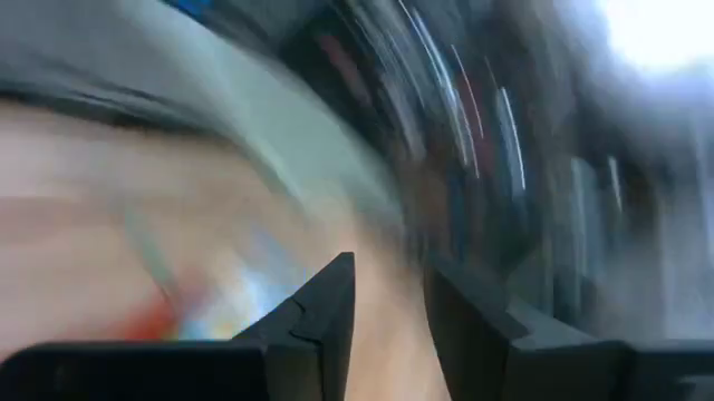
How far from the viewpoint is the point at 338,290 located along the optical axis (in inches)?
3.07

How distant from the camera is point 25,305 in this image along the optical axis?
201mm

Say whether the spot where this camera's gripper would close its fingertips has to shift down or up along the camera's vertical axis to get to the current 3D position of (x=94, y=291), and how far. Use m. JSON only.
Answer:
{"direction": "down", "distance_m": 0.037}

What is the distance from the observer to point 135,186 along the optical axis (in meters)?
0.330

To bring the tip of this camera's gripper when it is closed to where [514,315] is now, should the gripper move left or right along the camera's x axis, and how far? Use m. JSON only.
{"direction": "right", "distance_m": 0.019}

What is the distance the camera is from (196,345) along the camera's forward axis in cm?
3.5

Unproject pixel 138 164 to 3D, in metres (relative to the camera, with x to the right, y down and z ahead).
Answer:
(-0.218, -0.039, 0.355)

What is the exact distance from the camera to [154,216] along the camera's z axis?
31.7cm

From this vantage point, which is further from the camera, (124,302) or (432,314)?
(124,302)

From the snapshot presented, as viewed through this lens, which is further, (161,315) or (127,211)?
(127,211)

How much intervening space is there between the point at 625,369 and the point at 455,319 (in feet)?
0.146

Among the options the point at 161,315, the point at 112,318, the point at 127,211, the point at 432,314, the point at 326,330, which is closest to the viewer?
the point at 326,330

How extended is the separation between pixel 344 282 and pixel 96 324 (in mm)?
213

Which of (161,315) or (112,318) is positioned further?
(161,315)

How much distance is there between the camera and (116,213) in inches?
11.49

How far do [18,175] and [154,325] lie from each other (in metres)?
0.155

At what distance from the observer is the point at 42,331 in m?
0.197

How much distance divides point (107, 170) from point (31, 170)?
56mm

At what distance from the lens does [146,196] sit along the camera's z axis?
32.8cm

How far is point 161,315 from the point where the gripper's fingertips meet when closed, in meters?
0.210

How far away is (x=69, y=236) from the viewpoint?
0.250 meters

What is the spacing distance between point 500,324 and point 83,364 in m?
0.059

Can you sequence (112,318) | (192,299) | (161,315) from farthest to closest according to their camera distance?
(192,299) > (161,315) > (112,318)

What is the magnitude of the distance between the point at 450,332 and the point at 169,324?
228 millimetres

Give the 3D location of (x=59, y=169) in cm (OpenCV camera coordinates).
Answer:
(-24.3, -2.8, 29.0)

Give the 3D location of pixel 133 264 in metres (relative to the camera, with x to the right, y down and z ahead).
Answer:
(-0.167, 0.045, 0.264)

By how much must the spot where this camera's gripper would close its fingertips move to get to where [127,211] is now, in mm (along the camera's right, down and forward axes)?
(-205, -13, 192)
